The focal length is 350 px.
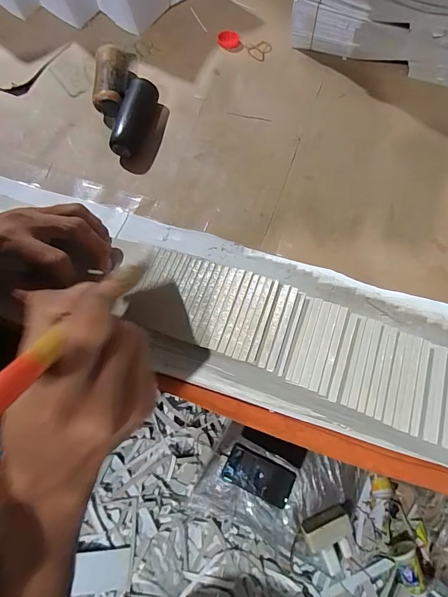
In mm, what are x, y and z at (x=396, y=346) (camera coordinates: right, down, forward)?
(147, 38, 281)

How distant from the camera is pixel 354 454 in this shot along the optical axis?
1.048 ft

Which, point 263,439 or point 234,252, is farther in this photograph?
point 263,439

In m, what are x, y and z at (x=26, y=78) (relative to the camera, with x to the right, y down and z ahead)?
(-0.260, -0.304, 0.485)

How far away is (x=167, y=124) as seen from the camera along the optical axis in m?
0.44

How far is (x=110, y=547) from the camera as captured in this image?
0.96 meters

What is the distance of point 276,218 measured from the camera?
1.262 ft

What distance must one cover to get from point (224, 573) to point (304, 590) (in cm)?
19.1

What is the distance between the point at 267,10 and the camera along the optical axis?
51.3cm

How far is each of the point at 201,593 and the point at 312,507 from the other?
33.5 centimetres

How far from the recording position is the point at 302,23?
1.481ft

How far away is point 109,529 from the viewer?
969 mm

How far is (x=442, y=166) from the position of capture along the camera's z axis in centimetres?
37.1

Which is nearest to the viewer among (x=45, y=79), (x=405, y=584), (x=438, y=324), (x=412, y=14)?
(x=438, y=324)

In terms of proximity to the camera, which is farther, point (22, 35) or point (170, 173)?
point (22, 35)

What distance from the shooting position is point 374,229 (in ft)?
1.22

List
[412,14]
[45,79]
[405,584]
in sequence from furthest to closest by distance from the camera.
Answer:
[405,584] > [45,79] > [412,14]

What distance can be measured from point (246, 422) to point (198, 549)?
0.77m

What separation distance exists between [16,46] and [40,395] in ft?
1.84

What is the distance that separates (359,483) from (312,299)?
0.74m

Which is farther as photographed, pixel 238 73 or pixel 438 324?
pixel 238 73

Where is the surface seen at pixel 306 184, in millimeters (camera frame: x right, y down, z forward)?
(104, -142, 400)

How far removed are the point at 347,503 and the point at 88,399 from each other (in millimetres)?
846
